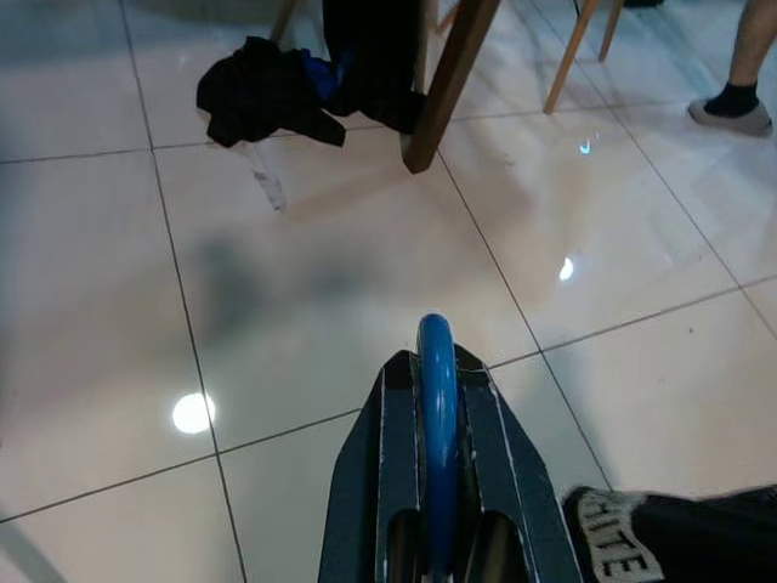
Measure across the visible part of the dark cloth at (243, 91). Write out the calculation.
Physical size: about 23.2 cm
Endpoints: (197, 92), (314, 90)
Size in the image = sqrt((314 - 197)^2 + (92 - 90)^2) = 117 px
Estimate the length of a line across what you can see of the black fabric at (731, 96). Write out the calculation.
Physical size: about 8.3 cm
Endpoints: (731, 84), (731, 117)
Size in the image = 117 - 84 = 33 px
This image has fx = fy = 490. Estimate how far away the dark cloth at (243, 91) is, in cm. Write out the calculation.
Distance = focal length * physical size / size in the image = 490 * 23.2 / 117 = 97.2 cm
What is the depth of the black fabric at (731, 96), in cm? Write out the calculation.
Distance = focal length * physical size / size in the image = 490 * 8.3 / 33 = 123.2 cm
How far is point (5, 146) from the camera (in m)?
0.85
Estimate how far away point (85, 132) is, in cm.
89.0
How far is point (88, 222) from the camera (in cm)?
83.1
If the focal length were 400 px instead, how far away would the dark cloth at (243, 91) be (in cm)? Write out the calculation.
Distance = focal length * physical size / size in the image = 400 * 23.2 / 117 = 79.3 cm
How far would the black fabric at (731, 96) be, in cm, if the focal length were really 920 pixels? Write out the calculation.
Distance = focal length * physical size / size in the image = 920 * 8.3 / 33 = 231.4 cm
